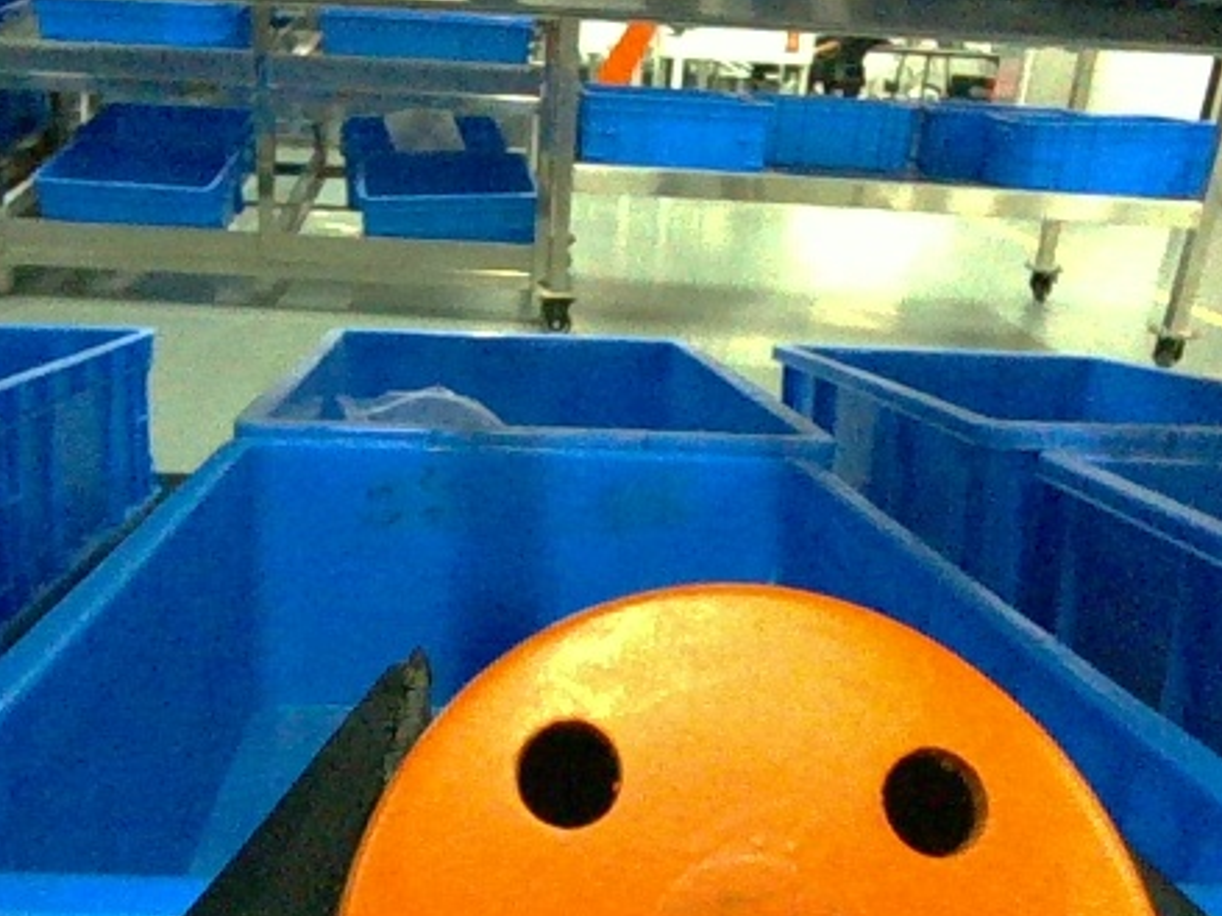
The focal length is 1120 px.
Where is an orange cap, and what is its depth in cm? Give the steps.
Position in the image: (747, 883)
Endpoints: (360, 843), (1123, 843)
Apparent span = 1123 - 360 = 763 px
Physical span ~ 4.3 cm
Distance from the camera = focal length * physical span / apparent span = 1120 * 4.3 / 763 = 6.3 cm
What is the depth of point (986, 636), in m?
0.40
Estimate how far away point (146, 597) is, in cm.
41.0
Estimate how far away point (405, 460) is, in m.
0.62
